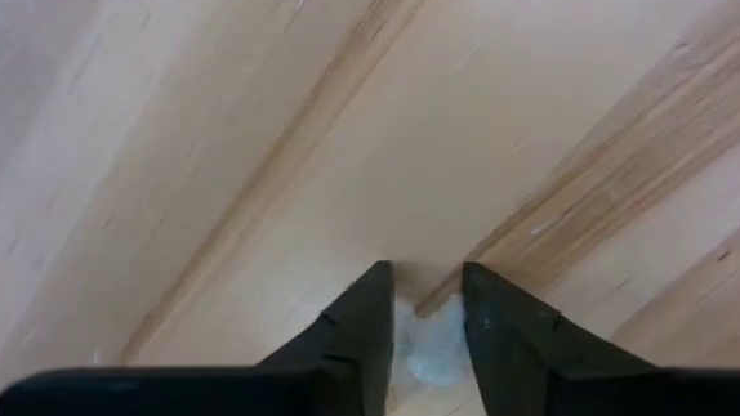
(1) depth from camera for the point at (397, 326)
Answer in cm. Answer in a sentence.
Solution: It's roughly 11.5 centimeters from the lens.
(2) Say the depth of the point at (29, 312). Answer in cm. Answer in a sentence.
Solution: That's 13.2 centimeters.
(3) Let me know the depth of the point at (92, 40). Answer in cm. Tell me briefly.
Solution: Close to 10.3 centimeters.
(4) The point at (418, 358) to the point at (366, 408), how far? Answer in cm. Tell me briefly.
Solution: Around 5.7 centimeters.
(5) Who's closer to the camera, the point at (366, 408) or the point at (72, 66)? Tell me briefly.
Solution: Should be the point at (366, 408).
